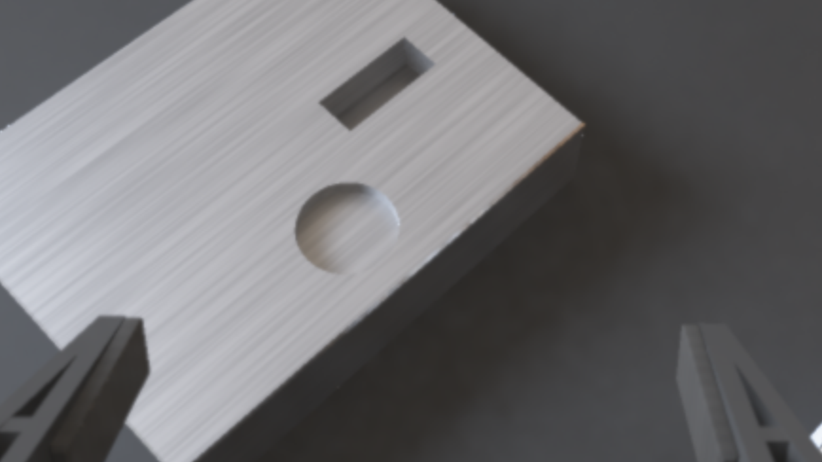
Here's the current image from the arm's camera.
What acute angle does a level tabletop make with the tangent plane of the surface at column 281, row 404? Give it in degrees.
90 degrees
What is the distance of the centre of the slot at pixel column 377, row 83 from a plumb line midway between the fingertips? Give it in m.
0.07 m
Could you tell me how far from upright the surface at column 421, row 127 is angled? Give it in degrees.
90 degrees
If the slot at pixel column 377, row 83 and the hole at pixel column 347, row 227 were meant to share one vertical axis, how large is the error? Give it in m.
0.03 m
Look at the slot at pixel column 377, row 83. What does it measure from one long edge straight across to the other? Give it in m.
0.01 m
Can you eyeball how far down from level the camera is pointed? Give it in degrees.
63 degrees
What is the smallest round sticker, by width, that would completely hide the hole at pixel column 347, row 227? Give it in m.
0.02 m
